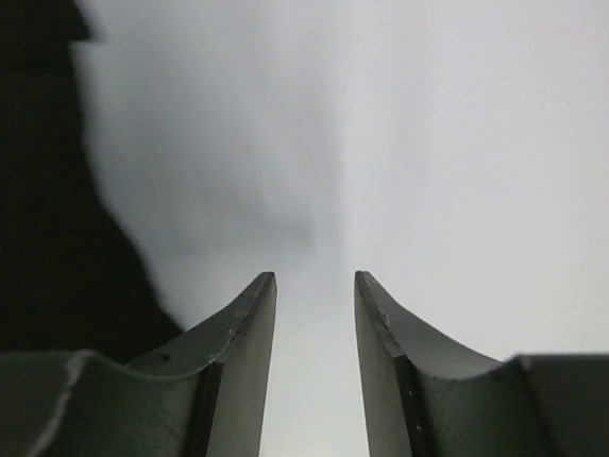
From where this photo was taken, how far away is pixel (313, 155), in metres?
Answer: 0.153
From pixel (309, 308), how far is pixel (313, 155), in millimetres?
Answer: 67
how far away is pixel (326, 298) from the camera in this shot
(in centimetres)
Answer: 18.0
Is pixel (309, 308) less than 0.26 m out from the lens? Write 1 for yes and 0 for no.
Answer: 1
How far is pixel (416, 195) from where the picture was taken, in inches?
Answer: 6.7
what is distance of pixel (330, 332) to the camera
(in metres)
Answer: 0.186
